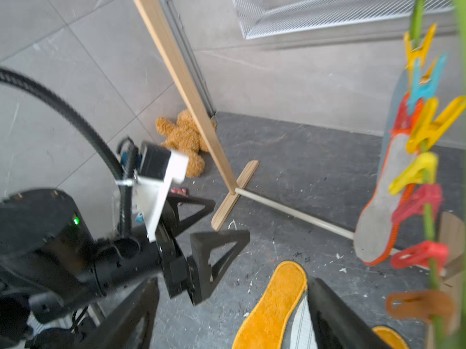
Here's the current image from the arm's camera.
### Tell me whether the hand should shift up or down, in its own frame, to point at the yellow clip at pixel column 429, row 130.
up

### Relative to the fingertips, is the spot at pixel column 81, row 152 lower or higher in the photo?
higher

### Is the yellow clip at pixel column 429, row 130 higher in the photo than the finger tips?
yes

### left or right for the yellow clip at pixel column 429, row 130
right

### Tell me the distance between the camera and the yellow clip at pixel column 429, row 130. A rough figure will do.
around 18 centimeters

